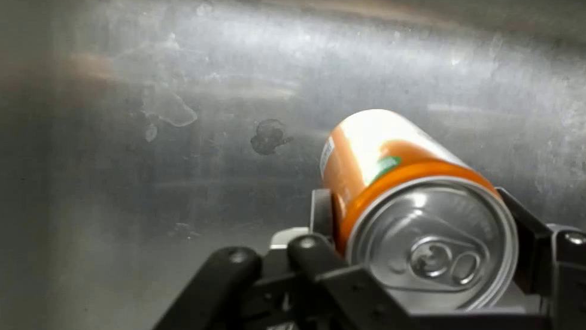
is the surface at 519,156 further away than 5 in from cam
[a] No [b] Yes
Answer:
[b]
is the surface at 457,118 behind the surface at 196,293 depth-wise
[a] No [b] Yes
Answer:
[b]
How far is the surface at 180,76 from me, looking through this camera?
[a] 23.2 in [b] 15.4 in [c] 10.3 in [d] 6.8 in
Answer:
[c]
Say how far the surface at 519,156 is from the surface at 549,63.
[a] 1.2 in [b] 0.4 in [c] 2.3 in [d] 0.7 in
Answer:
[c]
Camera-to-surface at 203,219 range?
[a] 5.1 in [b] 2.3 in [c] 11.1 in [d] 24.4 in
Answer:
[c]
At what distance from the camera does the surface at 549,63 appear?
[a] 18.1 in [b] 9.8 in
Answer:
[b]
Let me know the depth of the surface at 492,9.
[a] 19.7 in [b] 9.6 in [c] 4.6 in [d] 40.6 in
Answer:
[b]
